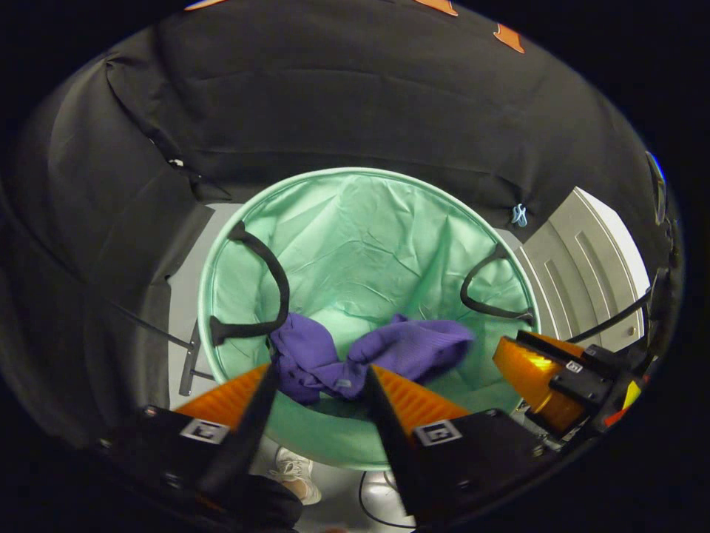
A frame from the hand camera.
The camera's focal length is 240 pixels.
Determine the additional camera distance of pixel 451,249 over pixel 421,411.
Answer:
11.1 inches
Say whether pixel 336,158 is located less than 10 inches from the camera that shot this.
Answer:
no
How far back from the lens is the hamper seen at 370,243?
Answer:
17.9 inches
